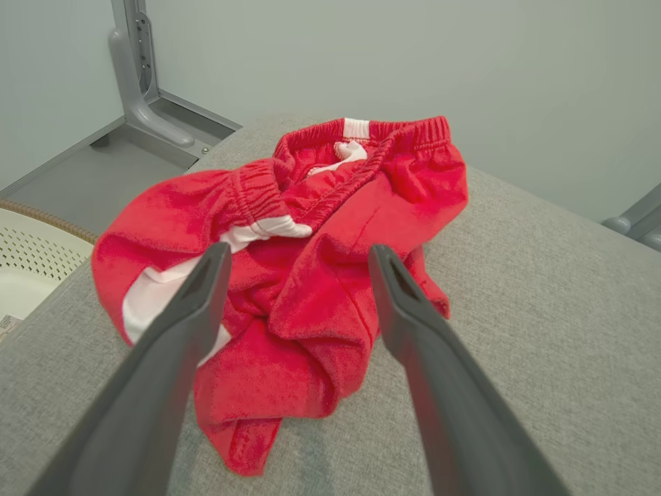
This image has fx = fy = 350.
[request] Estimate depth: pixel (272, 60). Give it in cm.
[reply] 63.9 cm
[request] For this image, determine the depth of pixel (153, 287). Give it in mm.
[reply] 129 mm
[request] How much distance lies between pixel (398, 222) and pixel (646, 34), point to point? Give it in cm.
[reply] 52.9 cm
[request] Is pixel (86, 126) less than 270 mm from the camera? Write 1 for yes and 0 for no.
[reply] 0
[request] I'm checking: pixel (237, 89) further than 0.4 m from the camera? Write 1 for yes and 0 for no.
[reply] 1
